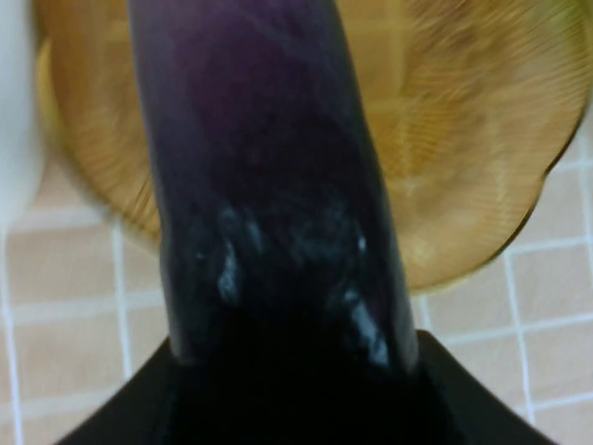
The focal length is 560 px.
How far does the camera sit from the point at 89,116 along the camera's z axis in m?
0.21

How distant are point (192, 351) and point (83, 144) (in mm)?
152

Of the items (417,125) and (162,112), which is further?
(417,125)

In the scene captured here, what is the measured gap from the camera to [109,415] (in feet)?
0.26

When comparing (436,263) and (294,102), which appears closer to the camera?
(294,102)

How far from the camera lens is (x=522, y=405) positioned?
270mm

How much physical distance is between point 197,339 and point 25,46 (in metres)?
0.17

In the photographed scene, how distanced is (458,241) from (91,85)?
0.549 ft

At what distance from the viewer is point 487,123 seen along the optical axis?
0.28 metres

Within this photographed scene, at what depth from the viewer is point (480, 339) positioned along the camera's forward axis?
0.876 feet

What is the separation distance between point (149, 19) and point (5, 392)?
208 mm

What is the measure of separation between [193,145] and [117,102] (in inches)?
6.60

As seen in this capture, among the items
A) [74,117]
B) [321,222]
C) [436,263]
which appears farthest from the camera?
[436,263]

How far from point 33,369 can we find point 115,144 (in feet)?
0.34

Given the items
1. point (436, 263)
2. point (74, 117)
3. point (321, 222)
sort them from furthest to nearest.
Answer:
point (436, 263) → point (74, 117) → point (321, 222)

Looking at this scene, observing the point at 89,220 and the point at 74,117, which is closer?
the point at 74,117

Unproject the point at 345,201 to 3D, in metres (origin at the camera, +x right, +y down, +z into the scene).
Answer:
(0.007, -0.003, 0.074)

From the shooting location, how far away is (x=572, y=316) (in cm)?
28.0

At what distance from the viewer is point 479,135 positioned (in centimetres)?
27.4

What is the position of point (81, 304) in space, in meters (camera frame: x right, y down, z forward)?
(-0.093, 0.036, 0.242)

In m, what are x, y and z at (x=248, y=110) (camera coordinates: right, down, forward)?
(-0.007, -0.015, 0.076)

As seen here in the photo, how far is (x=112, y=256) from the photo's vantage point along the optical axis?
24.6cm

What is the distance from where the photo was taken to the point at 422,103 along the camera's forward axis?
27.6 centimetres
